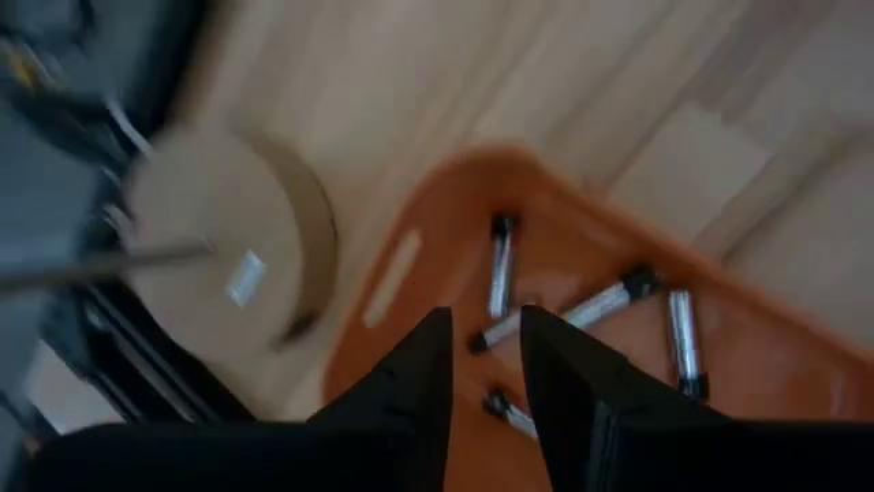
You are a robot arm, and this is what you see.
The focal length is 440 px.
* **the orange tray near <787, 375> observed depth (m):** 0.186
* **left or right from the jaws to the orange tray near <787, 375>:** right
* **wrist frame vert delta from the tool axis to the orange tray near <787, 375> (m; count down as positive):** 0.058
